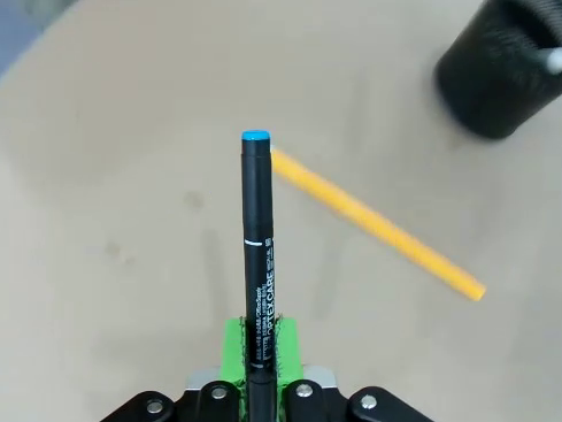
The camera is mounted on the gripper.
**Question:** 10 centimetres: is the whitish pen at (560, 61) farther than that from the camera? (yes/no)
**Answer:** Yes

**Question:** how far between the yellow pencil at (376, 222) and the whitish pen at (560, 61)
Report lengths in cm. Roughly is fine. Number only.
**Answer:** 15

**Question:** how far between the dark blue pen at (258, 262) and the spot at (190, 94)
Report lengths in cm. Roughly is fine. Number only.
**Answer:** 18

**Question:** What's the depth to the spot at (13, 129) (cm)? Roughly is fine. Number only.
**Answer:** 25

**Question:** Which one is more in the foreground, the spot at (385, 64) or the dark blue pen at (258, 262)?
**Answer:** dark blue pen at (258, 262)

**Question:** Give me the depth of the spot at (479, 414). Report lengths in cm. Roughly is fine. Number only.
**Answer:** 24

